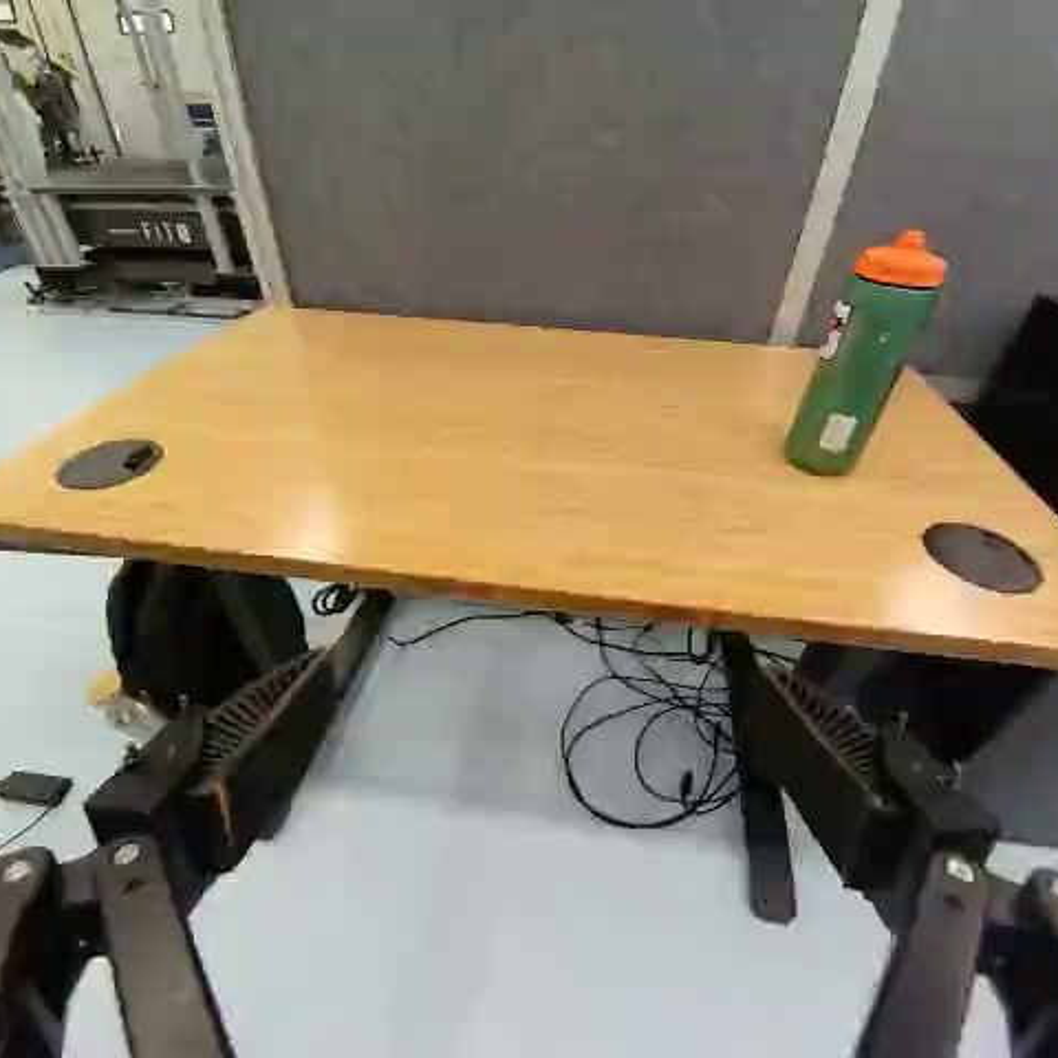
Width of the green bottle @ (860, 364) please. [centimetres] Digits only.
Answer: 6.6
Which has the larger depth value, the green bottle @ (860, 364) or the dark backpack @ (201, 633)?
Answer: dark backpack
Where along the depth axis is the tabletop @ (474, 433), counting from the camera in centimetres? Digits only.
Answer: 58.2
